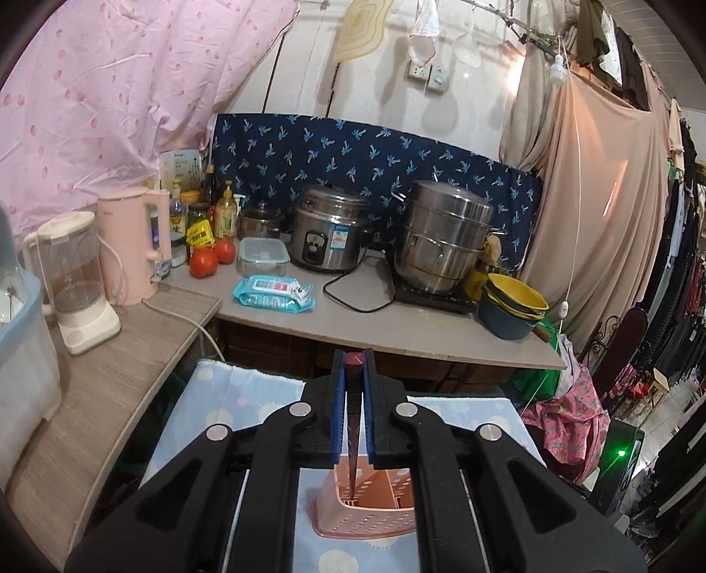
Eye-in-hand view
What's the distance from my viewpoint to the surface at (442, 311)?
About 0.824 m from the camera.
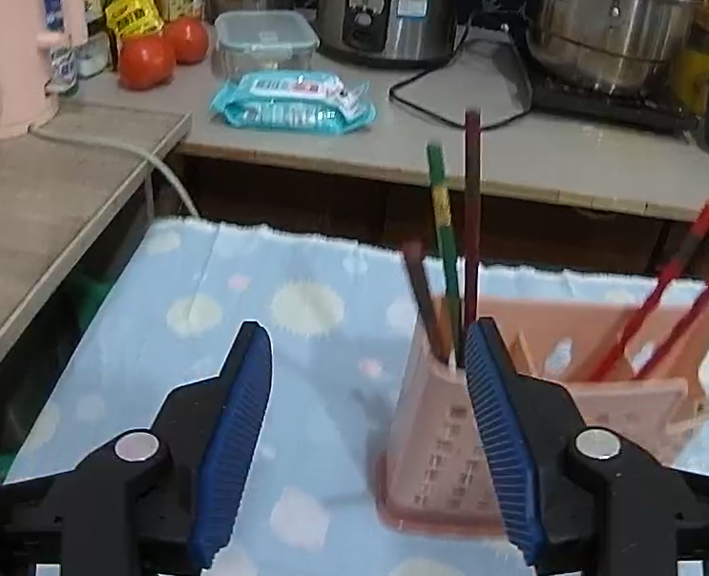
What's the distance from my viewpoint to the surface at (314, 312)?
About 0.481 m from the camera.
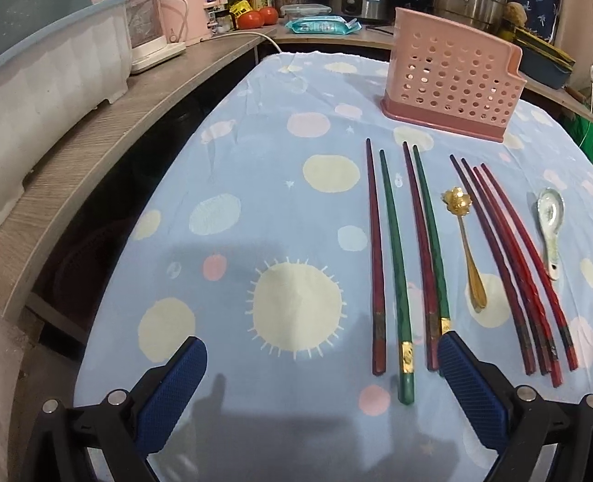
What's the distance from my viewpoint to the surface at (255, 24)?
About 0.682 m from the camera.
